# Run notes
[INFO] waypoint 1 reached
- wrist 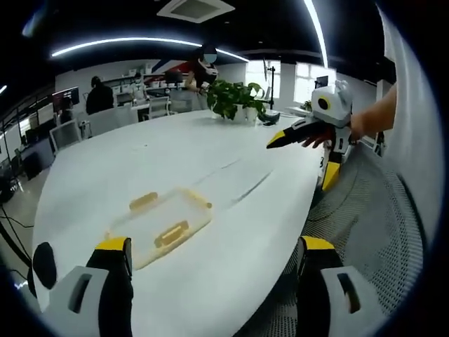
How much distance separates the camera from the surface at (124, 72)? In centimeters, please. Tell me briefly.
Roughly 333.5 cm from the viewpoint.

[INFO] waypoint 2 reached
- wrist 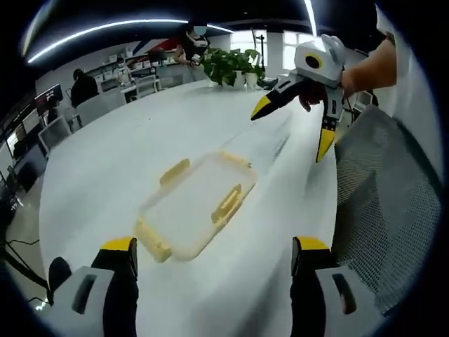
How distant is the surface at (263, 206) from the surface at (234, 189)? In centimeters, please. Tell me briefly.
Somewhere around 5.3 cm.

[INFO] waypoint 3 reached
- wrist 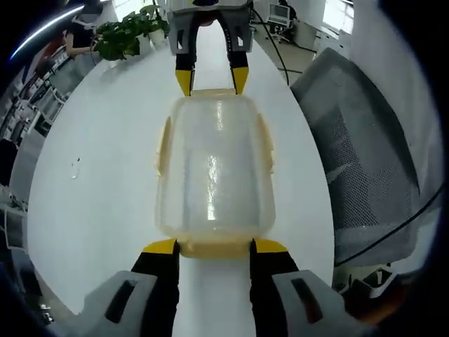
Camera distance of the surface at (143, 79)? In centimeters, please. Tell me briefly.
About 38.0 cm from the camera.

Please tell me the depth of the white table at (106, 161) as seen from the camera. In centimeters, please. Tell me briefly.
I'd estimate 26.2 cm.

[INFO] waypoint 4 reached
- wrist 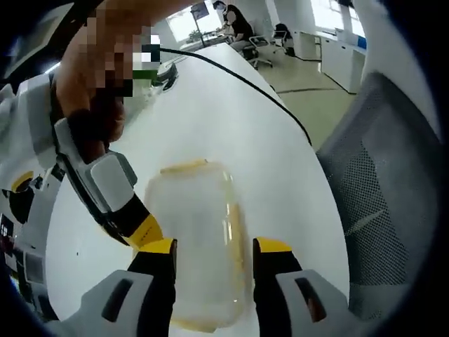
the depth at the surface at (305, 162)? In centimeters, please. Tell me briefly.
Depth: 21.5 cm.

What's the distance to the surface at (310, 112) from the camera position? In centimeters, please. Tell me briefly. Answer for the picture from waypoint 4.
Approximately 131.8 cm.

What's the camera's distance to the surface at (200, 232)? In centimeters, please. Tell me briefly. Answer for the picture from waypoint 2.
About 17.0 cm from the camera.

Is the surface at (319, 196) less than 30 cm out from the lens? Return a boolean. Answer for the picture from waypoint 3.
True

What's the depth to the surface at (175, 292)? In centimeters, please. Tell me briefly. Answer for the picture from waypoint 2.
I'd estimate 11.1 cm.

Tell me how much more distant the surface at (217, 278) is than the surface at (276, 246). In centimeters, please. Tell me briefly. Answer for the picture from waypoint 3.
Depth difference is 8.5 cm.

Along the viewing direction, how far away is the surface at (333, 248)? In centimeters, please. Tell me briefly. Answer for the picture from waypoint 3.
17.6 cm.

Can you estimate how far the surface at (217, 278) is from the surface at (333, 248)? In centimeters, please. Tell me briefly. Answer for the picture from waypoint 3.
20.3 cm

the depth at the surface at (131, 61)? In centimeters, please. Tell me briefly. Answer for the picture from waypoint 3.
The depth is 48.7 cm.

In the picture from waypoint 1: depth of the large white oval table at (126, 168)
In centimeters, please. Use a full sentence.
The camera is 38.8 cm from the large white oval table at (126, 168).

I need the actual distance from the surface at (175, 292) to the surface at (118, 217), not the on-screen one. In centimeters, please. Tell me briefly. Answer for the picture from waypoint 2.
They're about 14.2 cm apart.

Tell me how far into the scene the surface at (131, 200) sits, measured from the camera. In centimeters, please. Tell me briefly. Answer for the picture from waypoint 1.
Roughly 27.5 cm from the viewpoint.

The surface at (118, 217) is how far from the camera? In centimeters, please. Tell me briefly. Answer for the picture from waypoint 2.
It's 18.0 cm away.

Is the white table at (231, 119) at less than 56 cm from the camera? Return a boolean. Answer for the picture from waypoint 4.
True

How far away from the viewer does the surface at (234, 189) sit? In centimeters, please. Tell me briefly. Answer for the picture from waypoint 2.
17.9 cm.

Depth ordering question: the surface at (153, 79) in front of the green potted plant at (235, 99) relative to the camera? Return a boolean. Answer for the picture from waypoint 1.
False

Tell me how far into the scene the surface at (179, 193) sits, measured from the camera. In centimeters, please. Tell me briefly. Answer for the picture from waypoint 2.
Approximately 21.9 cm.

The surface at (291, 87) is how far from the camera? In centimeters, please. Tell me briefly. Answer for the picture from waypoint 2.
Its depth is about 20.8 cm.

